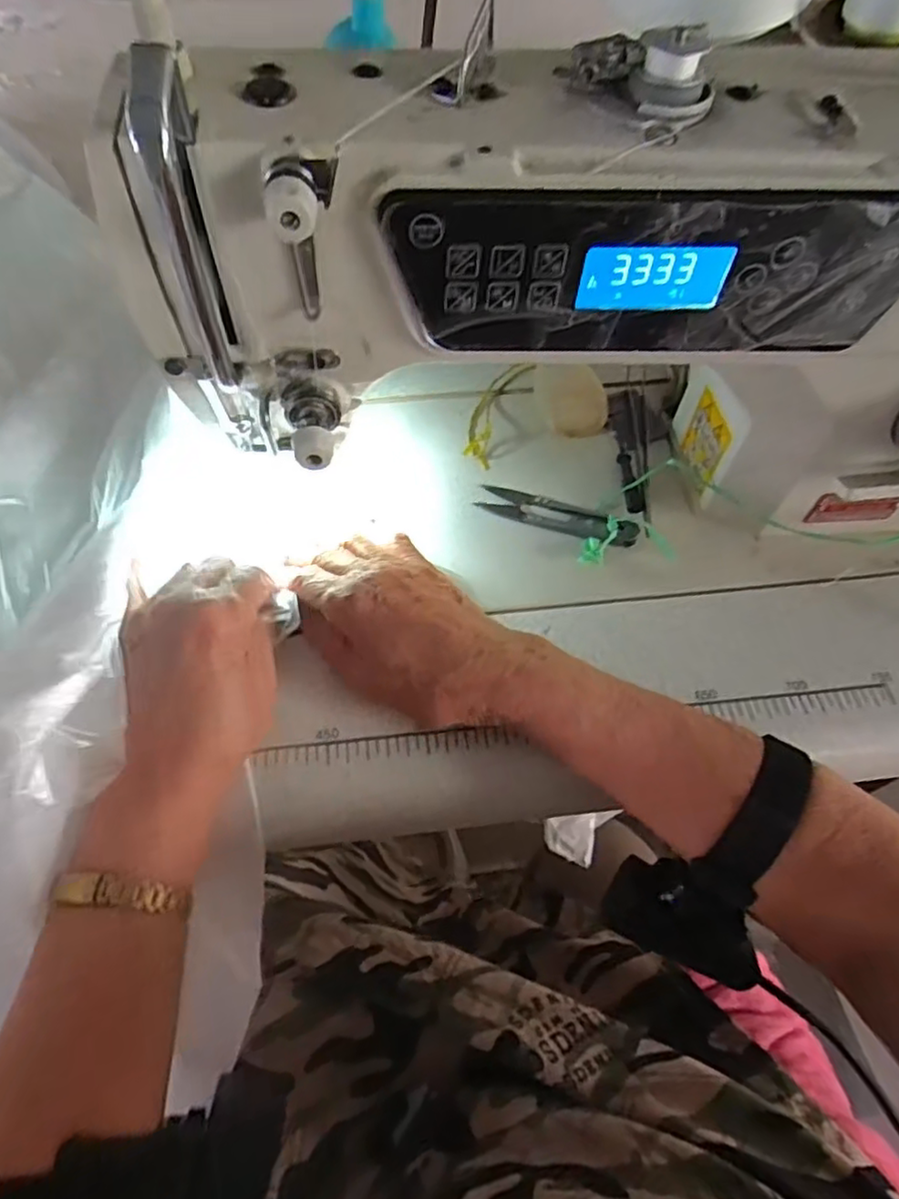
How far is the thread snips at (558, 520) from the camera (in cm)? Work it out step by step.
Endpoints: (475, 502), (633, 545)
True size ≈ 10.1 cm
Size in pixels = √((633 - 475)² + (545 - 502)²) = 164 px
Focal length ≈ 660 px
Depth = focal length · true size / size in pixels = 660 · 10.1 / 164 = 40.6 cm
